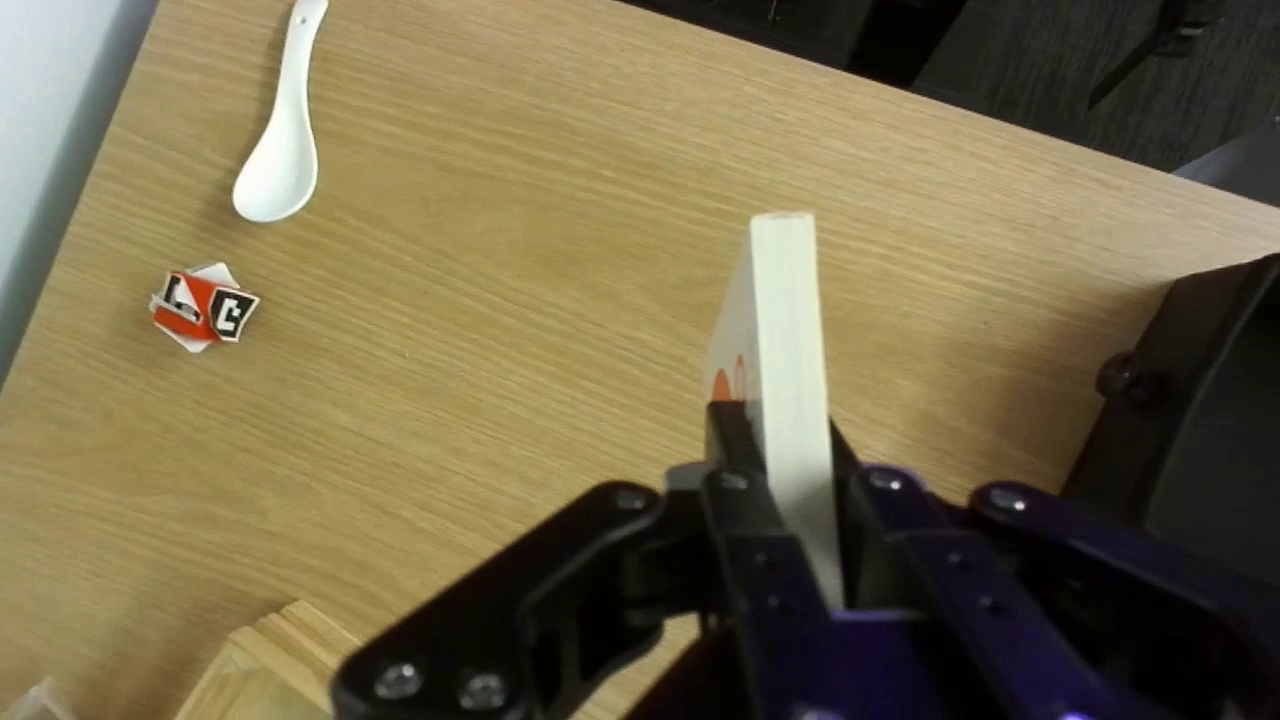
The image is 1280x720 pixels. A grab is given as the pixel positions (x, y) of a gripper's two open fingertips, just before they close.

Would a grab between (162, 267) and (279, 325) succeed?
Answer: Yes

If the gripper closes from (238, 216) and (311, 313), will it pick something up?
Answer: No

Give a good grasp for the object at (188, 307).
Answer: [[202, 368], [229, 246]]

